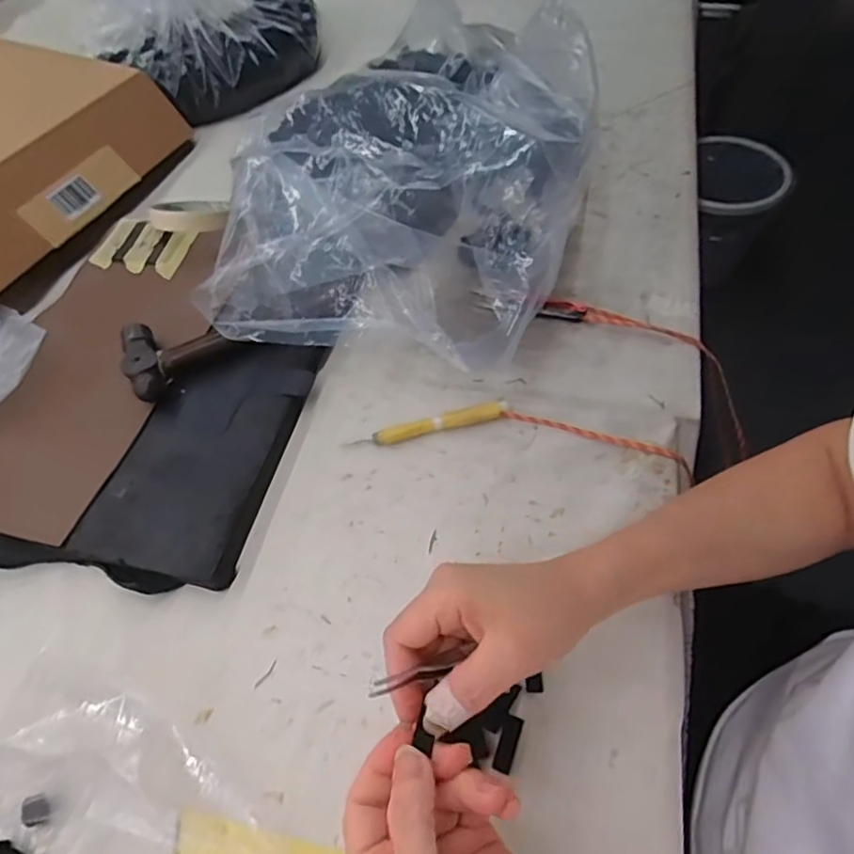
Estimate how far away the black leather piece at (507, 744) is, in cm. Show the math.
Edge pixels: (515, 716), (500, 773)
Real span ≈ 3.3 cm
Span in the image = √((515 − 500)² + (773 − 716)²) = 59 px
Focal length ≈ 590 px
Depth = focal length × real span ÷ span in the image = 590 × 3.3 ÷ 59 = 33.0 cm
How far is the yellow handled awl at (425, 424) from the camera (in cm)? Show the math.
Edge pixels: (345, 445), (506, 405)
Real span ≈ 12.8 cm
Span in the image = √((506 − 345)² + (445 − 405)²) = 166 px
Depth = focal length × real span ÷ span in the image = 590 × 12.8 ÷ 166 = 45.5 cm
